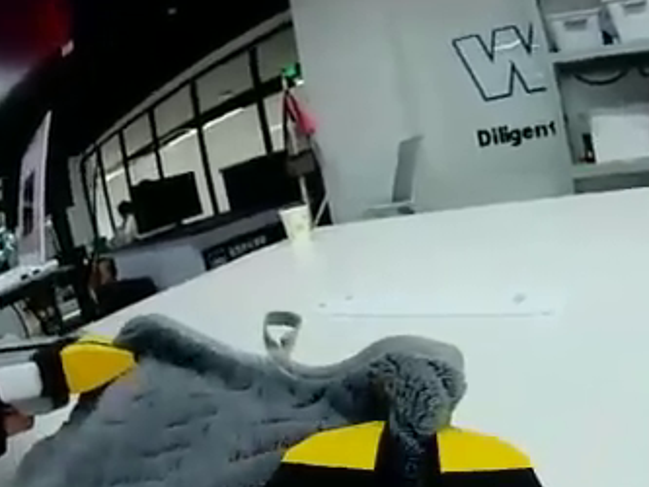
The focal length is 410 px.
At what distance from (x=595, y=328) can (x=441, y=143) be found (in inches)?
98.32

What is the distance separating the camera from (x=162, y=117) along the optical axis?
4.856 meters

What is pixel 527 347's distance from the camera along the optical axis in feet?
0.898

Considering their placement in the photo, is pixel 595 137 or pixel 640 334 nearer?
pixel 640 334

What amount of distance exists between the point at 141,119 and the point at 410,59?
13.372 feet

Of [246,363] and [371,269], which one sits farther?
[371,269]

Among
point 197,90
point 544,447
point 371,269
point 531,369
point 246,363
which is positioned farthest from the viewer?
point 197,90

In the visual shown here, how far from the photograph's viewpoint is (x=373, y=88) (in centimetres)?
255.1

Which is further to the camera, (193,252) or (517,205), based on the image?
(193,252)

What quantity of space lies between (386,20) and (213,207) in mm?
3015

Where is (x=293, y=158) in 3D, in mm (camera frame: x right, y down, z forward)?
(-212, -552, 2671)

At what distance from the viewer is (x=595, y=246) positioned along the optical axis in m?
0.442

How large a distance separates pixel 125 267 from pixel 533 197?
282.2 centimetres

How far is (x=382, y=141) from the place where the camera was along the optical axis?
2612 mm

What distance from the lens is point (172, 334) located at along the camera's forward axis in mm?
232

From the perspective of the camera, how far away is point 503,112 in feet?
7.564

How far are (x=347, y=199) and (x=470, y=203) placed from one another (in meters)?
0.841

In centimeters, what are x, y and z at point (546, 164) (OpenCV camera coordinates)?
(135.6, -49.4, 224.8)

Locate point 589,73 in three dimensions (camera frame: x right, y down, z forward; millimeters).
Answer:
(1525, -1028, 1917)

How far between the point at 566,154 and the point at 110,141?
20.064 ft

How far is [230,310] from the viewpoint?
572mm

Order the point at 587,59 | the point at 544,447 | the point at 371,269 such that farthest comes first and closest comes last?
1. the point at 587,59
2. the point at 371,269
3. the point at 544,447

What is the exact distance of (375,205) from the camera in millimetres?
2755
